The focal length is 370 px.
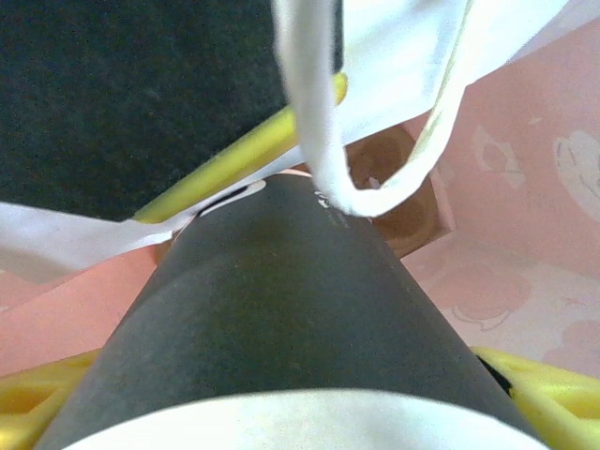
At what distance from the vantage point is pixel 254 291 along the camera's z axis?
0.056m

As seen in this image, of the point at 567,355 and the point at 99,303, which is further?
the point at 99,303

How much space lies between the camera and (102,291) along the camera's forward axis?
29.7 centimetres

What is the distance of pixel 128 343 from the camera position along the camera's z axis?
0.057m

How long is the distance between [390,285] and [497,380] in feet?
0.106

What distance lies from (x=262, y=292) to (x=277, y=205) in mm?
28

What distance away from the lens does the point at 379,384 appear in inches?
1.66

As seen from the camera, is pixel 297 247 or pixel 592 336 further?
pixel 592 336

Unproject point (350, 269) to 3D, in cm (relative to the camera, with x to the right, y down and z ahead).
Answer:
(0.9, 0.7, 6.2)

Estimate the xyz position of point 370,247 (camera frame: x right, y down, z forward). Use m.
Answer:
(0.015, 0.004, 0.073)

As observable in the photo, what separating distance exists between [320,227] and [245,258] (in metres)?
0.017

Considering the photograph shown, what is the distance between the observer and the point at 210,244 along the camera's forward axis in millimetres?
72

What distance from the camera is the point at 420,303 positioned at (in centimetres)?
6.4

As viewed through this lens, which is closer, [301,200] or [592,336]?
[301,200]

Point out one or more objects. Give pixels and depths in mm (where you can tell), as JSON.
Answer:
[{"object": "white rope handle", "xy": [309, 112]}, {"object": "takeout coffee", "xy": [282, 310], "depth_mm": 52}]

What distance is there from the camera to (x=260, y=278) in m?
0.059

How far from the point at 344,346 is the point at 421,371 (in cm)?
1.0

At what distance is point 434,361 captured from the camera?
0.164 feet
